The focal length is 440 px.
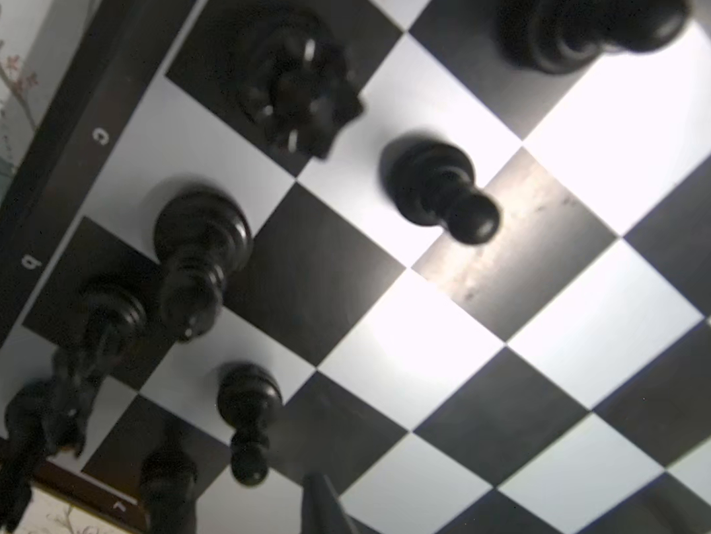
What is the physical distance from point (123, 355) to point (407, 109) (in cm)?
7.6

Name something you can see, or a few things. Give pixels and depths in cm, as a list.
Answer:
- board [628,123]: 10.1 cm

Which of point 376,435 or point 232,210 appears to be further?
point 376,435

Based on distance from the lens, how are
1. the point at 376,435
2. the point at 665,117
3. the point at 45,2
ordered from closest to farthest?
1. the point at 45,2
2. the point at 665,117
3. the point at 376,435

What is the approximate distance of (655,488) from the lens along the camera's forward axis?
151 millimetres

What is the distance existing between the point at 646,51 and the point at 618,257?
52mm

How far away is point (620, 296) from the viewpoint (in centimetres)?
11.9

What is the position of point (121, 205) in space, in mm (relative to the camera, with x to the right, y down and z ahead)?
(-48, -12, 83)

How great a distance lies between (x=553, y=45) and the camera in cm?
8.3

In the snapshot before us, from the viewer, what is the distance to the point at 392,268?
0.104 metres

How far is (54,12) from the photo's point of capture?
79 millimetres

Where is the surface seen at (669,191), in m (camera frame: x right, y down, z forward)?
(0.062, -0.015, 0.110)

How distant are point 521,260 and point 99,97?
9.4 centimetres

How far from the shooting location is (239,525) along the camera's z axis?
12.9 cm

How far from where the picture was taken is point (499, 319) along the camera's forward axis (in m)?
0.115

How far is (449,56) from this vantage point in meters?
0.087

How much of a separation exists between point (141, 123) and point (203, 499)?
0.098m

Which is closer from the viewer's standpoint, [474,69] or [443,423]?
[474,69]
